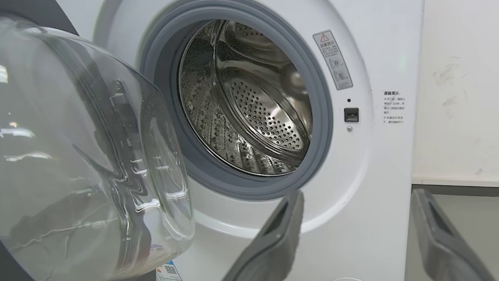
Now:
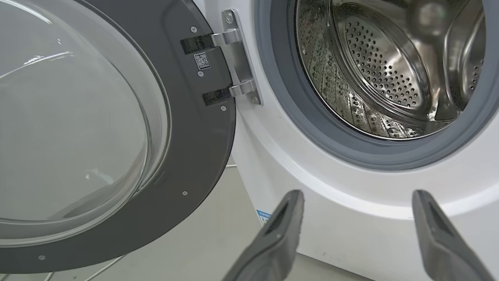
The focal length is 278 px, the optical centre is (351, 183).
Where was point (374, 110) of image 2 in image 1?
[263, 154]
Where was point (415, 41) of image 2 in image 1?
[289, 99]
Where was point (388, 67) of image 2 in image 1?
[272, 118]
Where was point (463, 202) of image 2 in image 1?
[322, 216]
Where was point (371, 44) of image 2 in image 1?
[255, 99]
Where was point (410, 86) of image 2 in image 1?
[292, 133]
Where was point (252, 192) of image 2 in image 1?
hidden
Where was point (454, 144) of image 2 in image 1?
[307, 174]
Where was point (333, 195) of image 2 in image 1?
[222, 227]
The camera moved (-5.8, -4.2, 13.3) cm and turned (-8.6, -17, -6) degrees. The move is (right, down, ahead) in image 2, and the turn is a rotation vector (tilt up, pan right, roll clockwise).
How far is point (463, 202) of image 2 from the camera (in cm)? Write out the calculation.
Same point in image 1: (322, 216)
Lens distortion: small
Without the rotation = (322, 216) rotated by (8.6, 17, 6) degrees = (404, 175)
Shift in x = 404 - 463 = -59 px
Pixels from centre = 404 - 351 = 53 px
Depth = (focal length * move right - pixels from centre * move ahead) / shift = (278 * (-5.8) - 53 * 13.3) / (-59) = (-1612.4 - 704.9) / (-59) = -2317.3 / (-59) = 39.3 cm
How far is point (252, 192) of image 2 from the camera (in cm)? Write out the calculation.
Same point in image 1: hidden, so can't triangulate
Depth: about 61.5 cm
